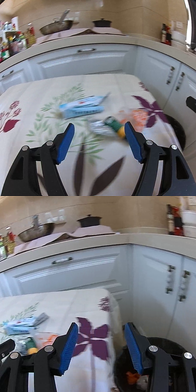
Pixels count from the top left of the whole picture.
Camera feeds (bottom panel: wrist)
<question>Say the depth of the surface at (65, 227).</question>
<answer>101.8 cm.</answer>
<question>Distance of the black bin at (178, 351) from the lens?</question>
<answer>33.2 cm.</answer>
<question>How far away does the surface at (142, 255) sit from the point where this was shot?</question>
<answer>59.9 cm.</answer>
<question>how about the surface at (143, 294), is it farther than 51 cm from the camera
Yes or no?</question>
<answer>Yes.</answer>
